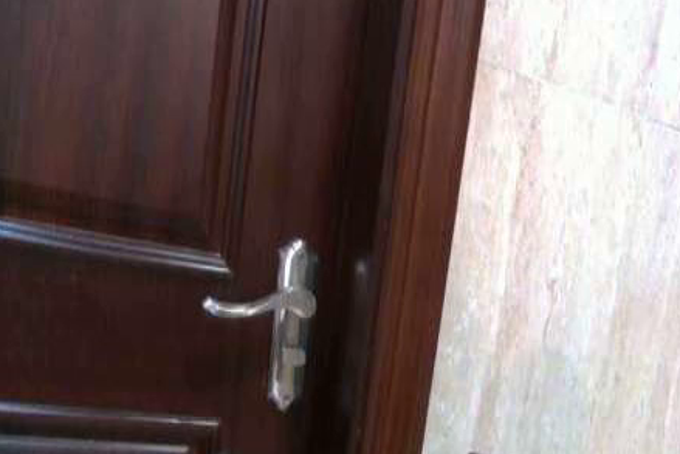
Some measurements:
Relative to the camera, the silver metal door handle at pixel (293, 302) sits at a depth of 52.2 cm.
